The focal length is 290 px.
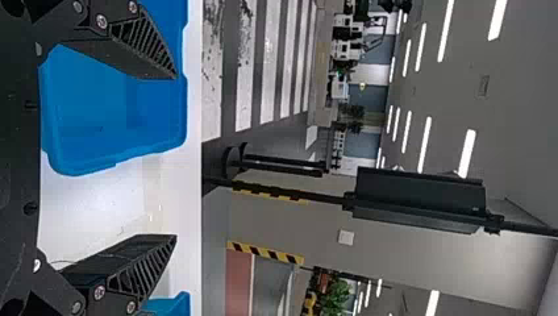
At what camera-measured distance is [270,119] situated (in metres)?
3.88

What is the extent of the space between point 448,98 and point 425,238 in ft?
11.92

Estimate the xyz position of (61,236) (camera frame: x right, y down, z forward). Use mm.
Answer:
(-298, 109, 385)

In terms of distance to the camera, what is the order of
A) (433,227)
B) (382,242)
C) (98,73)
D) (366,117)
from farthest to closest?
(366,117), (382,242), (433,227), (98,73)

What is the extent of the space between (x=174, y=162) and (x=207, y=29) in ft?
5.71

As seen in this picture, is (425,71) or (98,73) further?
(425,71)

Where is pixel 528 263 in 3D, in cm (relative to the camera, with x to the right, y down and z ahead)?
(191.6, 82.5, 217.3)

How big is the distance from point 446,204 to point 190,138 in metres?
1.54

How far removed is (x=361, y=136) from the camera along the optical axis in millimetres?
11985

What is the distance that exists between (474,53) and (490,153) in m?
1.75

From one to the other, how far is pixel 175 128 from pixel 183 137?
0.067ft

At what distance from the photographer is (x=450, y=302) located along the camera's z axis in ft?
12.07

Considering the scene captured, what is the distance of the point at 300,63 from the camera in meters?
5.25

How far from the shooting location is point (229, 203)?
9.219 ft

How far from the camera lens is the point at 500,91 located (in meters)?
3.27

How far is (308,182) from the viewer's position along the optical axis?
112.80 inches

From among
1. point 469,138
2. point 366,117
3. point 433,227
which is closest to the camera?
point 433,227

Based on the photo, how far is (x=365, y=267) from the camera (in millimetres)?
2551

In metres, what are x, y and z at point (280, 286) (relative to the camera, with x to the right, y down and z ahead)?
(0.035, 2.772, 6.072)

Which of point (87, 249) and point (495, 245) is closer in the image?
point (87, 249)

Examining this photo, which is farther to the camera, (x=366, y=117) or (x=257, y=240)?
(x=366, y=117)

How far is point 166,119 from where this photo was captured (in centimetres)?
49.2

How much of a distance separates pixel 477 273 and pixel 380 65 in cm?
1009.9
